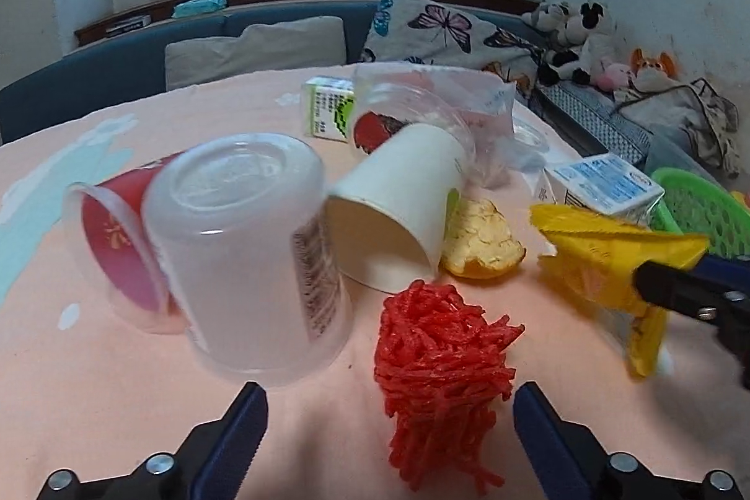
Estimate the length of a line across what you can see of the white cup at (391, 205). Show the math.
Actual size ≈ 9.9 cm
Edges: (367, 285), (416, 123)
Apparent size = sqrt((416 - 367)^2 + (285 - 123)^2) = 169 px
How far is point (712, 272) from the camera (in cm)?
12.5
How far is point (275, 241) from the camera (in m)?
0.123
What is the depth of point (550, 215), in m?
0.181
